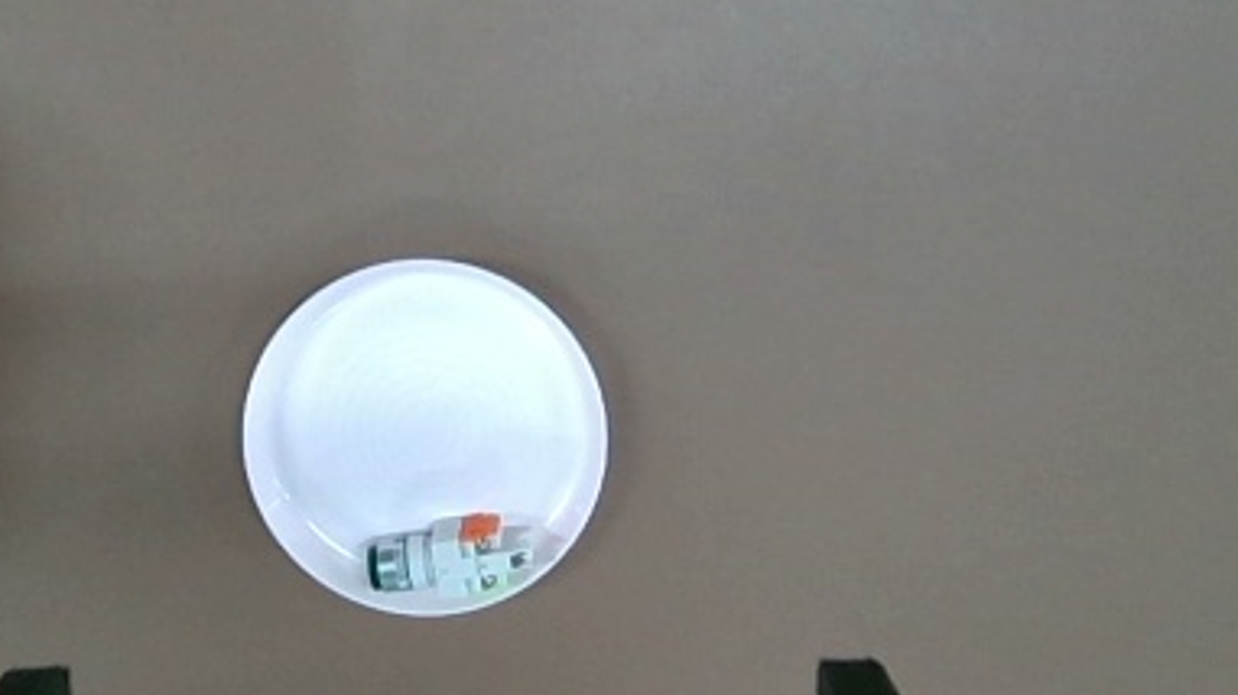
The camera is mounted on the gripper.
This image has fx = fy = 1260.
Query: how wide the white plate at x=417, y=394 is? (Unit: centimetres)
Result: 18 centimetres.
